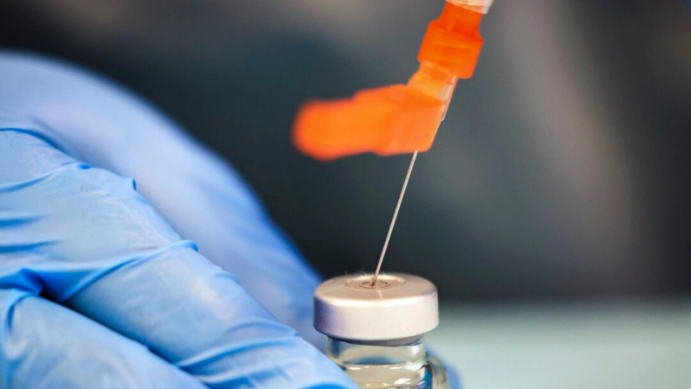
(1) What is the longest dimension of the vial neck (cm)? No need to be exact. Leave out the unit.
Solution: 1
